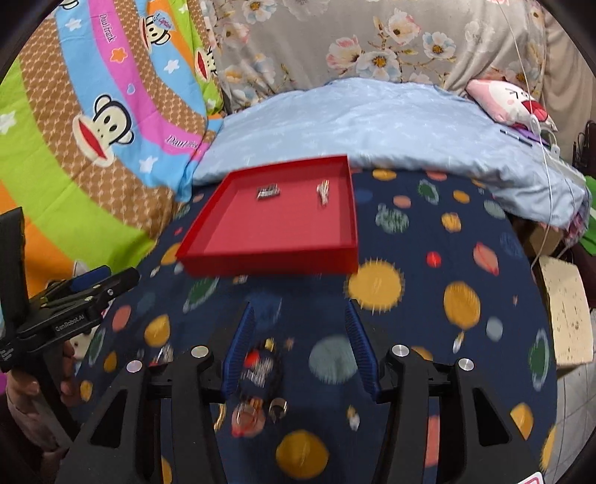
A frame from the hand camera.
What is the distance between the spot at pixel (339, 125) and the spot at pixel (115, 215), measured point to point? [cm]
~59.8 centimetres.
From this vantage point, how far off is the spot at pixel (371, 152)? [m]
~0.415 metres.
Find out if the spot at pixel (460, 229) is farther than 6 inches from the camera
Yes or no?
Yes.
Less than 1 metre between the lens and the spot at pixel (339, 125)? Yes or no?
Yes.
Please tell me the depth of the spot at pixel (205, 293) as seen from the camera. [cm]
~29.3 centimetres.
